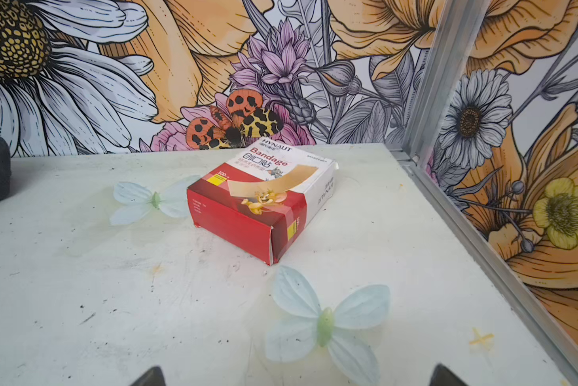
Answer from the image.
Measure the gap from the fingertips to the red bandage box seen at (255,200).
1: 17.8 cm 2: 39.1 cm 3: 8.1 cm
Answer: 1: 17.8 cm
